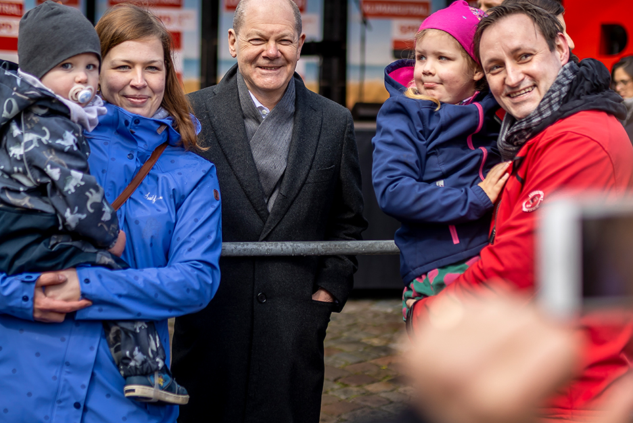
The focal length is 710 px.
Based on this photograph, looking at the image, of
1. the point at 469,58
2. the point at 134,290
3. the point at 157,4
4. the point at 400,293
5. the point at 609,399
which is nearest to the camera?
the point at 609,399

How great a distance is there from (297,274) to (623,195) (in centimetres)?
140

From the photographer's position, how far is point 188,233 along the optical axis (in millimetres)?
2080

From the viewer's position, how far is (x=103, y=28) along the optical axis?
2311 millimetres

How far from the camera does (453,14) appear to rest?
7.32ft

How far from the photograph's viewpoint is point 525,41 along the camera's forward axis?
1.91 m

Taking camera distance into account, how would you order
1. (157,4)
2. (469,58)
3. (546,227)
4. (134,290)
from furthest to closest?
(157,4)
(469,58)
(134,290)
(546,227)

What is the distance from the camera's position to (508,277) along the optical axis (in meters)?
1.68

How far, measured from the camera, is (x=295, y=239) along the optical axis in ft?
8.92

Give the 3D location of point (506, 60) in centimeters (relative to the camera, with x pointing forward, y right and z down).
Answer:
(193, 52, -41)

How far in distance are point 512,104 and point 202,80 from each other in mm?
9346

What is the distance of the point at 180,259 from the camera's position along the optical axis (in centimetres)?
203

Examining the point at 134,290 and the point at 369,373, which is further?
the point at 369,373

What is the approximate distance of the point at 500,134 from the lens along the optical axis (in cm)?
203

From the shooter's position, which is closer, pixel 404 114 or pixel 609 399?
pixel 609 399

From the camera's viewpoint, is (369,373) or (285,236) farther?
(369,373)

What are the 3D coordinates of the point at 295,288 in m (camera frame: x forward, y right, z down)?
(2.71, -0.08, 0.30)

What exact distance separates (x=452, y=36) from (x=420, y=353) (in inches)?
71.3

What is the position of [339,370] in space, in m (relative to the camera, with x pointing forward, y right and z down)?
(5.16, 0.17, 1.16)

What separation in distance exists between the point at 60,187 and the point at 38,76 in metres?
0.36

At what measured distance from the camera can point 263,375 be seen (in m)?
2.67

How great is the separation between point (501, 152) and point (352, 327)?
4.44m

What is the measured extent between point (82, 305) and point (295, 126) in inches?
48.8
